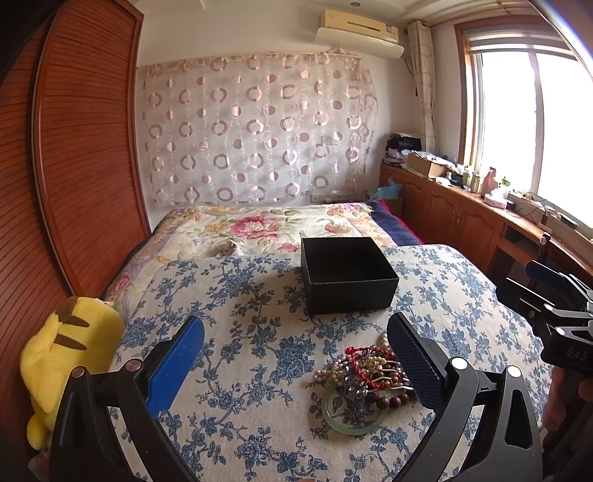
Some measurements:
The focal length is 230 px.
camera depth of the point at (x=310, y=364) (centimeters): 24.3
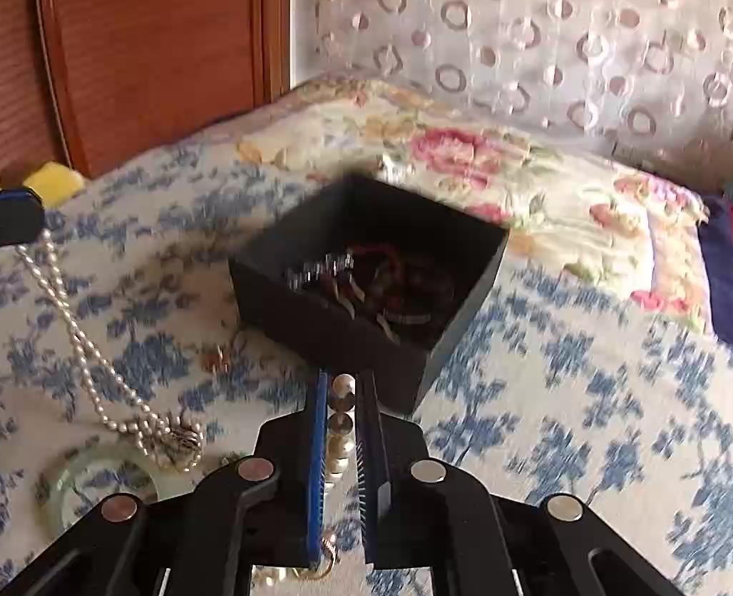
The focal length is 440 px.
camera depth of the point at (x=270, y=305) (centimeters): 24.3
